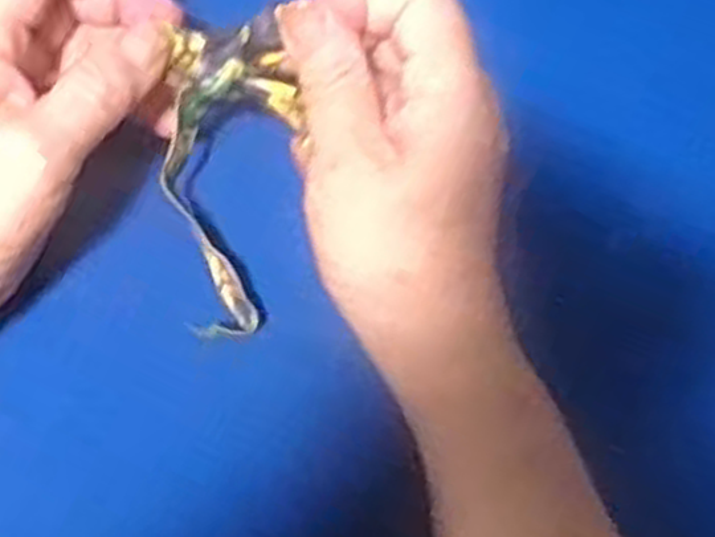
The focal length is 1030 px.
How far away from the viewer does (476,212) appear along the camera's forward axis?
13.00 inches

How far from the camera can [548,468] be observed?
12.99 inches

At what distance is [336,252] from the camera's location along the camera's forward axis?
33.1 cm

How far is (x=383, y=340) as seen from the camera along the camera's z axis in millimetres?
334

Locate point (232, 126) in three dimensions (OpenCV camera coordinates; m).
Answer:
(-0.053, -0.059, 0.419)

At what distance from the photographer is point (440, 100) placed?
32.7 cm

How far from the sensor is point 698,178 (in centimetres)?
59.3

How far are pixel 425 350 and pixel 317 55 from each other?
0.102 m

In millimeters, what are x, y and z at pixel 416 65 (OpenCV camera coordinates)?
(18, -67, 335)

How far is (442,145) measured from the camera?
0.326 m

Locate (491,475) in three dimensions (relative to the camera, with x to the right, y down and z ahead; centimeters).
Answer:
(3.9, 6.2, 33.5)

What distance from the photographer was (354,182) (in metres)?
0.325

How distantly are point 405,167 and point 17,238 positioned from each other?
0.127 metres

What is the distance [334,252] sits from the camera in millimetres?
331
